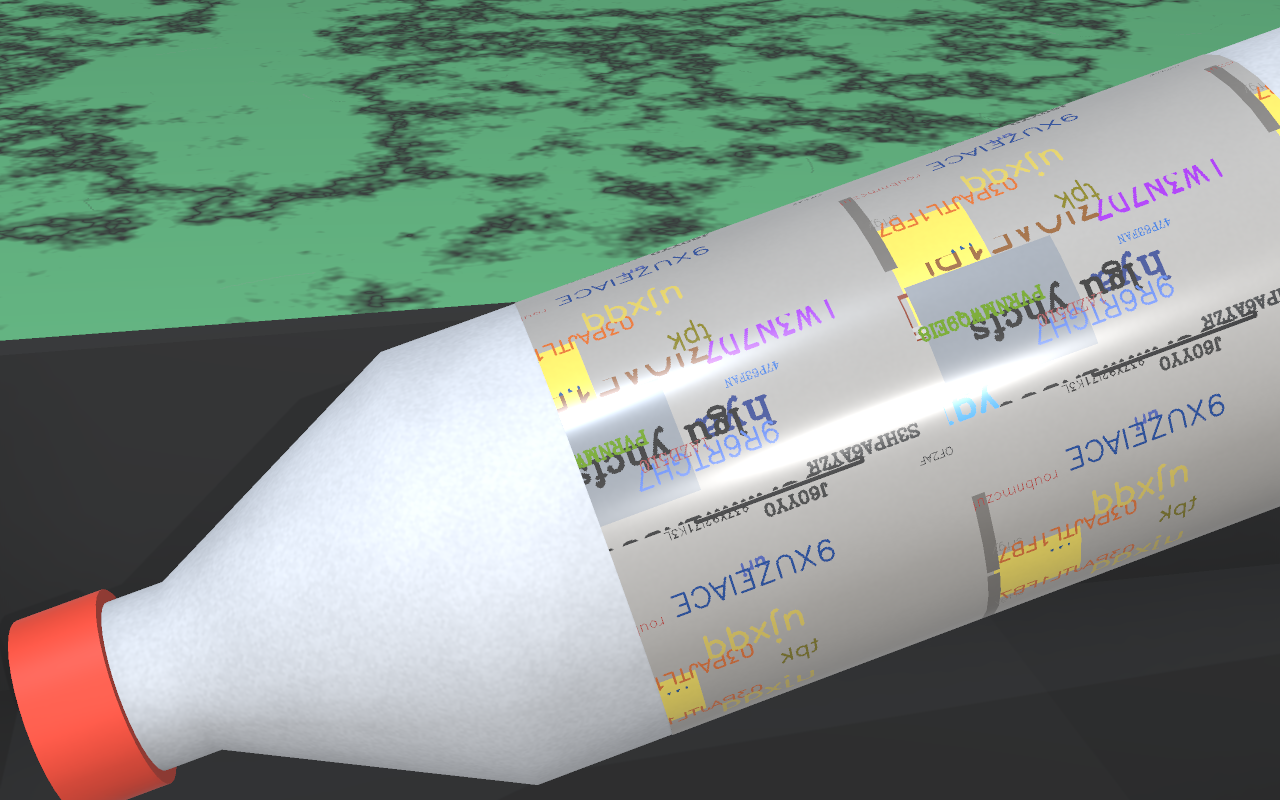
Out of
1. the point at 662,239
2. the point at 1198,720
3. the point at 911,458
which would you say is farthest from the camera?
the point at 662,239

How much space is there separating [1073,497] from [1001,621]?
15.7cm

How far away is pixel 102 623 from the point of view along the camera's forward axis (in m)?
0.29

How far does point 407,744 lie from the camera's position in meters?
0.28

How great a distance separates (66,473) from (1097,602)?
0.22 meters

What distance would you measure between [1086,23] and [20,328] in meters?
0.57

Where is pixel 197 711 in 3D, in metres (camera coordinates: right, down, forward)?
(-0.062, 0.044, 0.284)

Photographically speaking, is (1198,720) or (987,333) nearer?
(987,333)

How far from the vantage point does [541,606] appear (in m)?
0.27

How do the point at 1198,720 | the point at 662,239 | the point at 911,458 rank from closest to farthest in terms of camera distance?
the point at 911,458
the point at 1198,720
the point at 662,239

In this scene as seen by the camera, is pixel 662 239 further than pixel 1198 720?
Yes

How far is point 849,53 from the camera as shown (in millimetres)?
937

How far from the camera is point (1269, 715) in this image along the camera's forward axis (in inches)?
15.41

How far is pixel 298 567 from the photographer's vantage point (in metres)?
0.28

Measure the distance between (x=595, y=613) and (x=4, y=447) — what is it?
0.17 meters

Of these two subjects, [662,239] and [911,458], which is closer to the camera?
[911,458]

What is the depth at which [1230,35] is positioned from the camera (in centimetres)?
95.5

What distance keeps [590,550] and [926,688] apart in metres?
0.16

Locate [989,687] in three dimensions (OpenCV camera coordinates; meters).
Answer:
(0.070, 0.057, 0.403)

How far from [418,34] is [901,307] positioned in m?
0.76

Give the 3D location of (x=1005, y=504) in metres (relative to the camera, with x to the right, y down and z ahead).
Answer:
(0.049, 0.014, 0.273)

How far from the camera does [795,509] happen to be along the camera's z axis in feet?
0.88

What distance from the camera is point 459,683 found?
270mm
